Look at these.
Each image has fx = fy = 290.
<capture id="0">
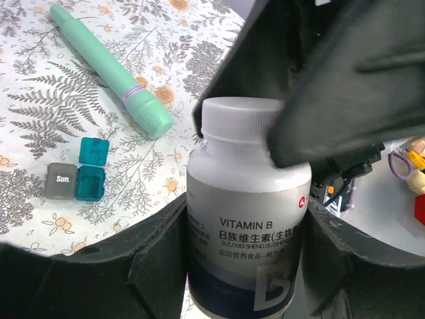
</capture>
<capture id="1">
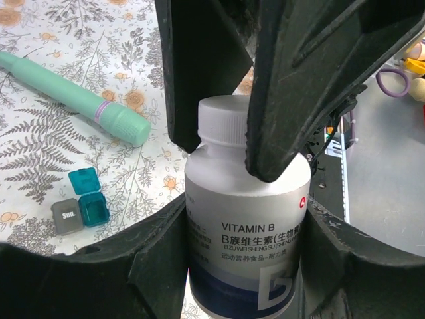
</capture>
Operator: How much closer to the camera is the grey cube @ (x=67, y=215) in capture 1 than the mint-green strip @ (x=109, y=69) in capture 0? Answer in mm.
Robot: 59
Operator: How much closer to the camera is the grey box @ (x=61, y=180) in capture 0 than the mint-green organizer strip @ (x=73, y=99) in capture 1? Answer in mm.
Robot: 85
